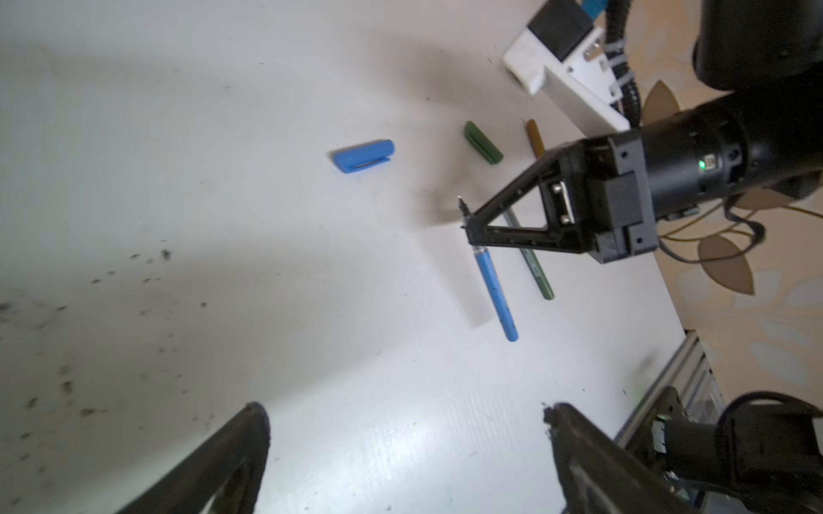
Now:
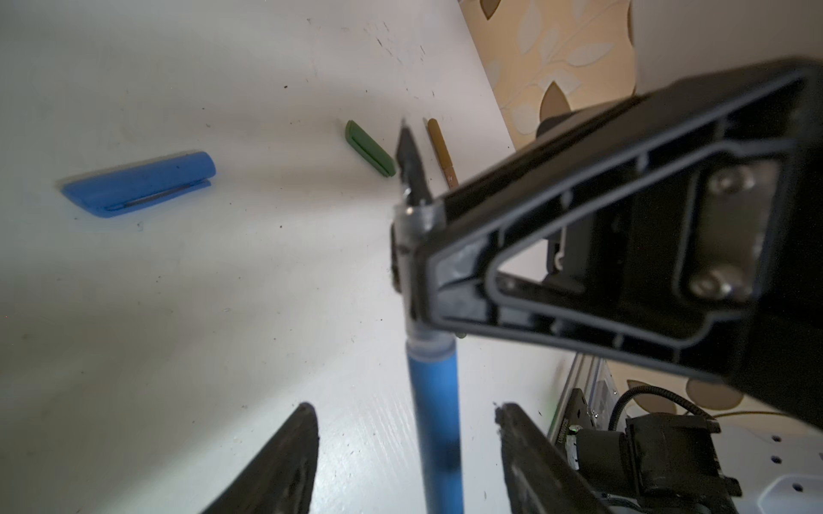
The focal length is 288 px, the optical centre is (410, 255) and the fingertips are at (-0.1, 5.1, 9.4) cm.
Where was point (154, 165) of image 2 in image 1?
[368, 146]
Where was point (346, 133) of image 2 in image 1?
[464, 130]
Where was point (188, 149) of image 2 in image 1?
[382, 137]
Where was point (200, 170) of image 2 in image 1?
[389, 150]
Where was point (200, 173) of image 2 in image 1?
[388, 152]
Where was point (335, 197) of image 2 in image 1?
[457, 173]
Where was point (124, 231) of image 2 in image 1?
[352, 182]
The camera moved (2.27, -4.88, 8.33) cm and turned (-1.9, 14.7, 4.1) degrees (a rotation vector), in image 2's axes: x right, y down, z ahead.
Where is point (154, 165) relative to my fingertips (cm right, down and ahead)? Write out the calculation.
Match in image 1: (368, 146)
Lens distortion: small
Without the rotation = (368, 146) rotated by (1.9, -14.7, -4.1) degrees = (278, 132)
Shift in x = 278 - 154 = 124 px
Pixels from centre = 278 - 410 = -132 px
Depth = (focal length × move right - pixels from centre × move ahead) / shift = (288 × 2.27 - (-132) × 8.33) / 124 = (653.76 - (-1099.56)) / 124 = 1753.32 / 124 = 14.1 cm
Right of the camera ≈ -12.6 cm
Down from the camera ≈ -4.2 cm
From the fingertips = (right, down, depth) - fingertips = (-12.6, -4.2, 14.1) - (-0.1, 5.1, 9.4) = (-12.5, -9.3, 4.7) cm
Between the fingers? no
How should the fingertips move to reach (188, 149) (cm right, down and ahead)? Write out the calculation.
Match in image 1: (382, 137)
Lens distortion: small
Without the rotation = (382, 137) rotated by (1.9, -14.7, -4.1) degrees = (293, 123)
Shift in x = 293 - 188 = 105 px
Pixels from centre = 293 - 410 = -117 px
Depth = (focal length × move right - pixels from centre × move ahead) / shift = (288 × 2.27 - (-117) × 8.33) / 105 = (653.76 - (-974.61)) / 105 = 1628.37 / 105 = 15.5 cm
Right of the camera ≈ -12.0 cm
Down from the camera ≈ -5.4 cm
From the fingertips = (right, down, depth) - fingertips = (-12.0, -5.4, 15.5) - (-0.1, 5.1, 9.4) = (-11.9, -10.5, 6.1) cm
Between the fingers? no
